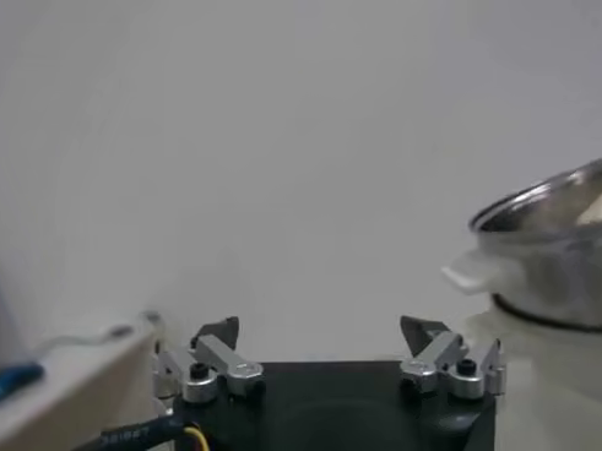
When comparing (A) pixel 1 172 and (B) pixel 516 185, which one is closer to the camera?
(B) pixel 516 185

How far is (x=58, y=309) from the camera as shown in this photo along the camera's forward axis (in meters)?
0.711

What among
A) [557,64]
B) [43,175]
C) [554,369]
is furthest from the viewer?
[43,175]

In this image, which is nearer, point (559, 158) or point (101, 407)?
point (559, 158)

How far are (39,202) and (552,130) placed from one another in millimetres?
858

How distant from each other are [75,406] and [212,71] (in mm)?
633

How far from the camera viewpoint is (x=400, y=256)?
65.2 cm

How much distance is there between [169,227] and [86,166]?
0.595 feet

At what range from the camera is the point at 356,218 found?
0.654 metres

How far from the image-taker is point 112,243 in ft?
2.280

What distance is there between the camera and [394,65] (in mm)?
630

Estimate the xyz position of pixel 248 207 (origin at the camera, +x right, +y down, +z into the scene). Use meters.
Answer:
(-0.088, -0.029, 0.668)

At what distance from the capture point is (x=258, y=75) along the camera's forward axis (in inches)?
25.69

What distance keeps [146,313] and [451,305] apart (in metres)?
0.516

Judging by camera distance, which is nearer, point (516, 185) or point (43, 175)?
point (516, 185)

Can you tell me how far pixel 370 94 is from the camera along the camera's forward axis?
637 millimetres

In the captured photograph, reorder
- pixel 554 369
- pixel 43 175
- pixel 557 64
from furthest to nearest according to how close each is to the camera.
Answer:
pixel 43 175 → pixel 557 64 → pixel 554 369

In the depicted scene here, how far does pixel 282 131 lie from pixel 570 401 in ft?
1.675

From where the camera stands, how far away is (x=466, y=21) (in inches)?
24.18

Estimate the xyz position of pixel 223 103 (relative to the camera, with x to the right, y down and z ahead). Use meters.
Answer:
(-0.127, -0.200, 0.661)

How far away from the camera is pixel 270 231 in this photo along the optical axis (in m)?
0.668

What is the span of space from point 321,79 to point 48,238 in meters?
0.548

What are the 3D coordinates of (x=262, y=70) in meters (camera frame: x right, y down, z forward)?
(-0.062, -0.250, 0.651)
